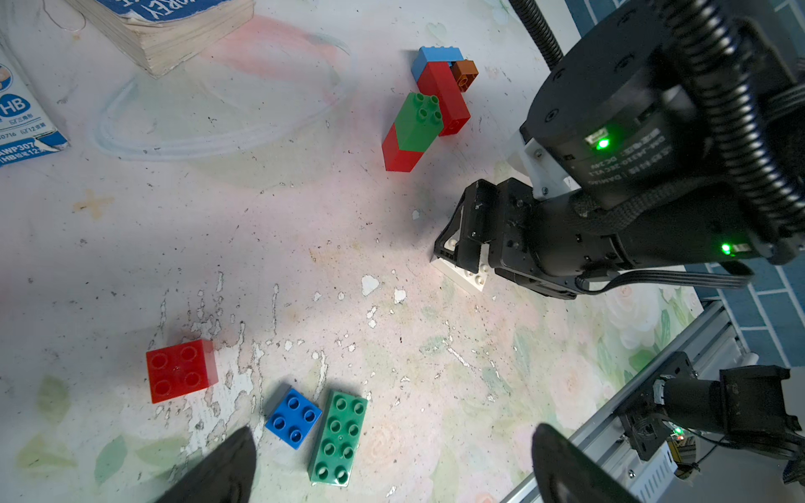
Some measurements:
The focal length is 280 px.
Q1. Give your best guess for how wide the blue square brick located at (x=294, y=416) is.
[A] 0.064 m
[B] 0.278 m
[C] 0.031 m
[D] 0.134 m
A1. [C]

